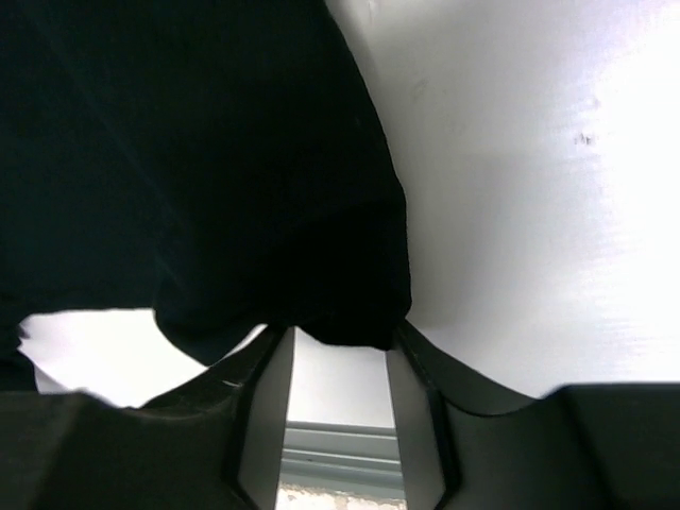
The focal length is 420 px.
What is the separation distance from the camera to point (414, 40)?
3.55 inches

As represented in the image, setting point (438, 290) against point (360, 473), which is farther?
point (360, 473)

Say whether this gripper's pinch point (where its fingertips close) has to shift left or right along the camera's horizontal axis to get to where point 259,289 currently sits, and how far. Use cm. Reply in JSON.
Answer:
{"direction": "left", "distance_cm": 2.3}

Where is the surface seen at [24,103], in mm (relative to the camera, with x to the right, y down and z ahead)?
(-100, -48, 129)

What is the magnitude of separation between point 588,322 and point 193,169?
4.75 inches

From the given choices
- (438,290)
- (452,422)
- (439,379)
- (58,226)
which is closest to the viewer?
(452,422)

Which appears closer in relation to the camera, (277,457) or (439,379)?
(439,379)

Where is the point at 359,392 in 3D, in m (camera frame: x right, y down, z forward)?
(0.006, 0.060, 0.186)

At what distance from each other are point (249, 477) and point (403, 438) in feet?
0.153

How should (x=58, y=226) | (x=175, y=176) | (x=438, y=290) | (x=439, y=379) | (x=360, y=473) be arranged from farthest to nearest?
(x=360, y=473), (x=58, y=226), (x=438, y=290), (x=175, y=176), (x=439, y=379)

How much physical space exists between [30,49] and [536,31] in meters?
0.130

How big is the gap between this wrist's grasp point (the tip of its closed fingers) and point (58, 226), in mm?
121

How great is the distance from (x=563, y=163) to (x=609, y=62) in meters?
0.023

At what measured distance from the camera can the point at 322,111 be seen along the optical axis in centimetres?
9.7

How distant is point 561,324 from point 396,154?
0.074m

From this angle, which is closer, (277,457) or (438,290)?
(277,457)

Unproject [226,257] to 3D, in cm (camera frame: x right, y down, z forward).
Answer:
(-3.3, 0.0, 11.7)

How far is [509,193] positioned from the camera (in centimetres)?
10.6

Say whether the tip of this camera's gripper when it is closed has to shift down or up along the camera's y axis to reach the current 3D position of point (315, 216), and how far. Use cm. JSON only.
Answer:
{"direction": "up", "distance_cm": 3.4}

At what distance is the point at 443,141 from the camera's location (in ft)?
0.336

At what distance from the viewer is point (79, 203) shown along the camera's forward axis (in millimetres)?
153

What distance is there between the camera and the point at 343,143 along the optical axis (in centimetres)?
10.2

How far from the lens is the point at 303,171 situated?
0.106m

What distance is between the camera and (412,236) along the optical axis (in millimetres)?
123

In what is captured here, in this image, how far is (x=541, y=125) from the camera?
93 millimetres

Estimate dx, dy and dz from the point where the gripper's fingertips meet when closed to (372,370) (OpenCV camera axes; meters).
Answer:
(0.013, 0.023, 0.024)

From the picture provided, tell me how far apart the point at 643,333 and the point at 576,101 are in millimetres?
74
